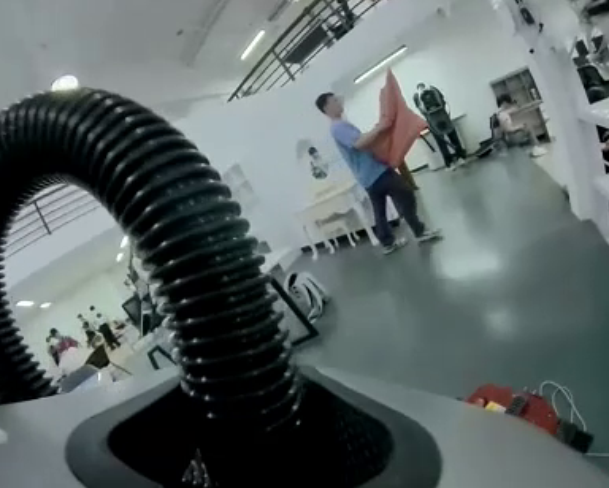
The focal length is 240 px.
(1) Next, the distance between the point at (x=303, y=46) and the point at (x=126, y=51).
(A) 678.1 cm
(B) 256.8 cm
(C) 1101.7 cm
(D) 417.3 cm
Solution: D
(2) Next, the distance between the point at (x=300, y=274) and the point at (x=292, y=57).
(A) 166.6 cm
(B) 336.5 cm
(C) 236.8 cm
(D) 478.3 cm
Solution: D
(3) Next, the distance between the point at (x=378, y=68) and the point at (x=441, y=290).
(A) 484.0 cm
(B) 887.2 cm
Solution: A
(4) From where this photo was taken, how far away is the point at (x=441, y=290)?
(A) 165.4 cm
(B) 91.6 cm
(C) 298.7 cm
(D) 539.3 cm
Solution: A
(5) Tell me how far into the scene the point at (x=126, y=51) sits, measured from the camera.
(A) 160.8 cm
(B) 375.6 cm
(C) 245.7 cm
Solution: B
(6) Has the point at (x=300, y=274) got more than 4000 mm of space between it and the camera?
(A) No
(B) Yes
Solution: A
